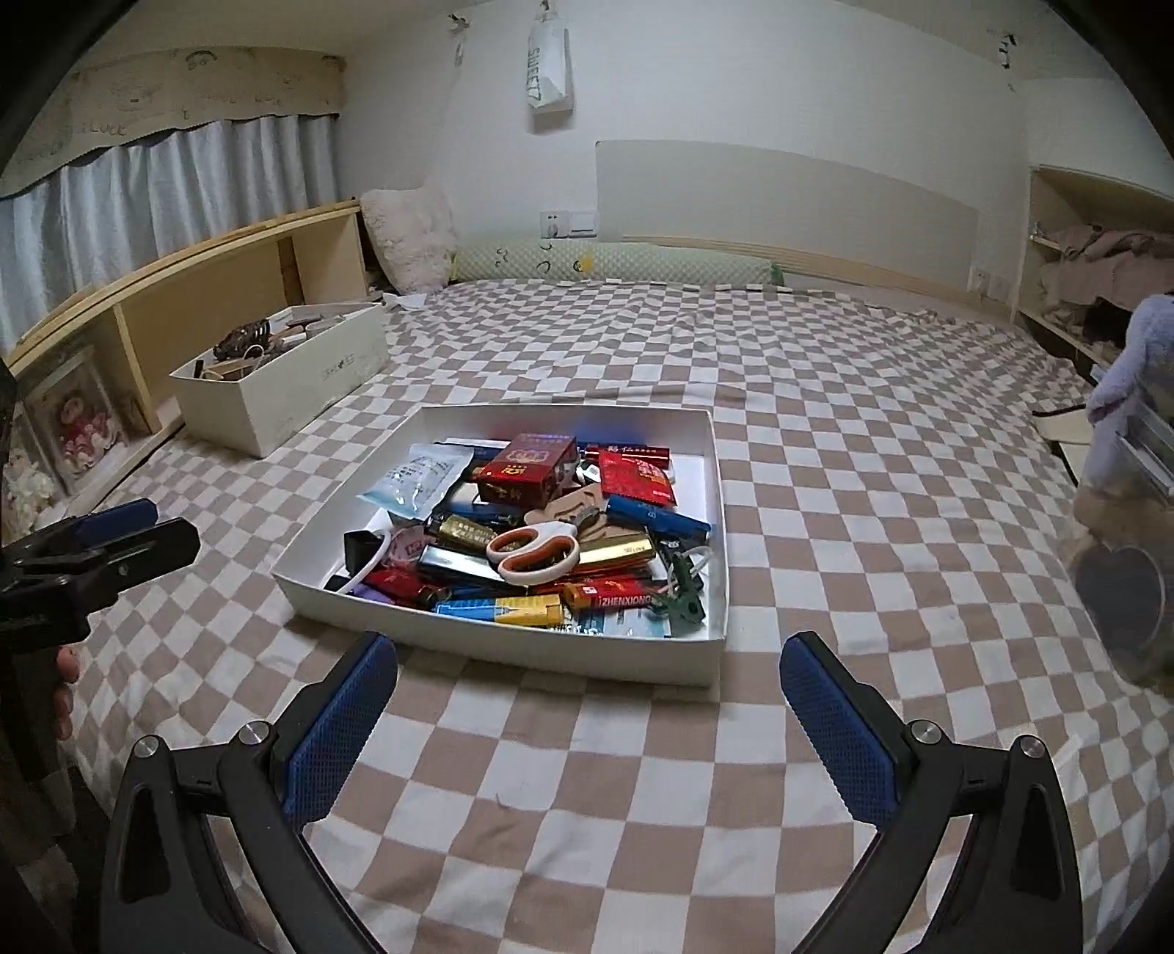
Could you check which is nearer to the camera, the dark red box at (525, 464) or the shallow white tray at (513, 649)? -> The shallow white tray, by the look of it.
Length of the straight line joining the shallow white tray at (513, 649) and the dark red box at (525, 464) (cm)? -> That's roughly 15.6 centimetres.
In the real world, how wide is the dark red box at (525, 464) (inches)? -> Roughly 3.2 inches.
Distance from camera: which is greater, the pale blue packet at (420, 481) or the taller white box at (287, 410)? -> Probably the taller white box.
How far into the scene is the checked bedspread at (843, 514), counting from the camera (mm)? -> Somewhere near 359 millimetres.
